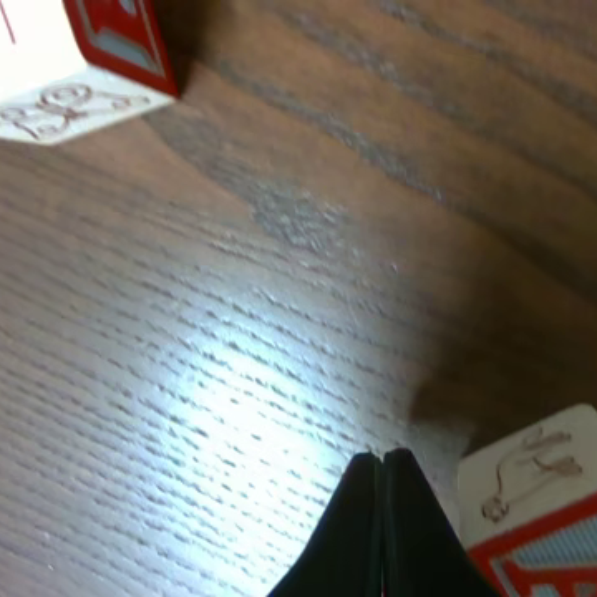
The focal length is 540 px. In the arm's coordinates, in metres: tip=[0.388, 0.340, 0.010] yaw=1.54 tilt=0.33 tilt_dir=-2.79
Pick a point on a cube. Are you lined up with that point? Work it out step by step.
Cube: at (27, 72)
Where the gripper would land: (385, 454)
Offset right in the image: about -0.048 m
Offset up in the image: about 0.069 m
Image right, in the arm's axes = (cos(yaw), sin(yaw)) = (cos(1.54), sin(1.54)) = (0.031, 1.000)
Image up, in the arm's axes = (-sin(yaw), cos(yaw)) = (-1.000, 0.031)
Move = offset right * image right + offset up * image up = -0.048 * (0.031, 1.000) + 0.069 * (-1.000, 0.031) = (-0.070, -0.046) m
New position = tip + move = (0.388, 0.340) + (-0.070, -0.046) = (0.318, 0.294) m
Length of the move = sqrt((-0.070)^2 + (-0.046)^2) = 0.084 m
Lined up (within 0.02 m)? 0.084 >= 0.02, so no
